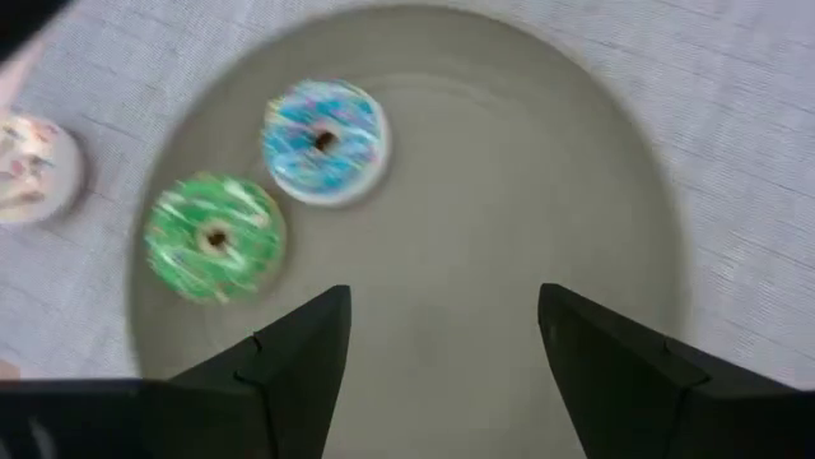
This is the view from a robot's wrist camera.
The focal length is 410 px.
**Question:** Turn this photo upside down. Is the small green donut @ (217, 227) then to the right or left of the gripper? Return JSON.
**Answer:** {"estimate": "right"}

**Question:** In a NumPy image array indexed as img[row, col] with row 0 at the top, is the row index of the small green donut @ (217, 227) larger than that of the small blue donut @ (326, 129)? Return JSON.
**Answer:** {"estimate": "yes"}

